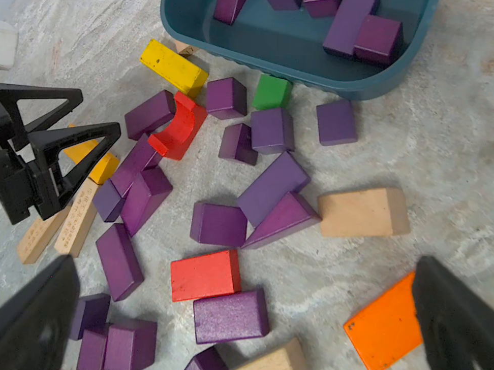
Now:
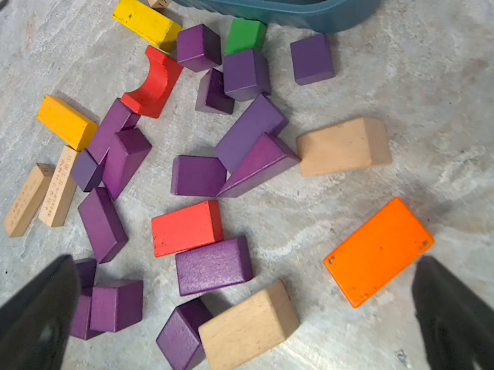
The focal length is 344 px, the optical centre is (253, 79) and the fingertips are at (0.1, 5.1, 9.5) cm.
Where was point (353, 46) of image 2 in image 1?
[376, 115]
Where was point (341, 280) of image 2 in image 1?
[360, 348]
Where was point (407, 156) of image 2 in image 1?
[424, 227]
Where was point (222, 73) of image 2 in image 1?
[250, 128]
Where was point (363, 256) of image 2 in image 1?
[382, 326]
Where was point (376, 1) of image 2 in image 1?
[400, 77]
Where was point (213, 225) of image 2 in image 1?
[232, 276]
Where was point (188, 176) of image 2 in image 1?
[210, 224]
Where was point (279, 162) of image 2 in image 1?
[302, 222]
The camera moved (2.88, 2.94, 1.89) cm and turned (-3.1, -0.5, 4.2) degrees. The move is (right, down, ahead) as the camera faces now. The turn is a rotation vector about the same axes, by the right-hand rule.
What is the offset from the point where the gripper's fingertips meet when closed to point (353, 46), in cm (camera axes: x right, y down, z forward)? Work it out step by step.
Same point in image 1: (376, 115)
Lens distortion: small, but non-square pixels can throw off triangulation
Depth ≈ 27.6 cm
Right of the camera ≈ 8.1 cm
Down from the camera ≈ -2.4 cm
Offset = (right, down, depth) − fingertips = (8.1, -2.4, 27.6) − (0.1, 5.1, 9.5) = (8.0, -7.5, 18.1) cm
Between the fingers? no
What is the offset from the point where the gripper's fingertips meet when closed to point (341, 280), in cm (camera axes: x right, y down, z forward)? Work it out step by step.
Same point in image 1: (360, 348)
Lens distortion: small
Without the rotation = (360, 348) rotated by (3.1, 0.5, -4.2) degrees = (377, 312)
Disparity in x = 377 − 341 = 36 px
Pixels from centre = 377 − 253 = 124 px
Depth = (focal length × move right − pixels from centre × move ahead) ÷ disparity = (344 × 2.88 − 124 × 1.89) ÷ 36 = (990.72 − 234.36) ÷ 36 = 756.36 ÷ 36 = 21.0 cm
Right of the camera ≈ 5.5 cm
Down from the camera ≈ 11.5 cm
Offset = (right, down, depth) − fingertips = (5.5, 11.5, 21.0) − (0.1, 5.1, 9.5) = (5.4, 6.4, 11.5) cm
Between the fingers? no
